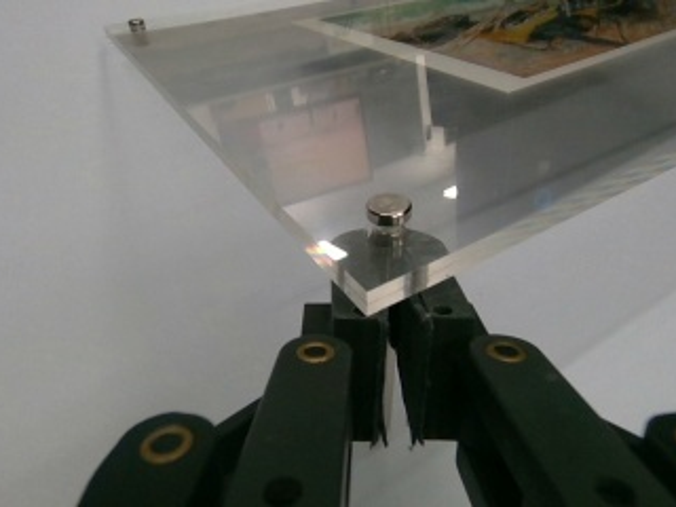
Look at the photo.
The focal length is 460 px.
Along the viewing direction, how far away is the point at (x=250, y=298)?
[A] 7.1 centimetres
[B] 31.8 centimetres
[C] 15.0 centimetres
[C]
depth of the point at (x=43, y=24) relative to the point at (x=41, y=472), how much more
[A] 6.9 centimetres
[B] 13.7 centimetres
[B]
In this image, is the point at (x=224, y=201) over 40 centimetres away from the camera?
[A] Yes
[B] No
[B]
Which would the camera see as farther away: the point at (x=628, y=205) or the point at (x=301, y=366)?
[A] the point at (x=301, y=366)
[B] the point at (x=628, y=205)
[B]
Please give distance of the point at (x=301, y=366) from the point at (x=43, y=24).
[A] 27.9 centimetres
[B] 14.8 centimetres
[A]
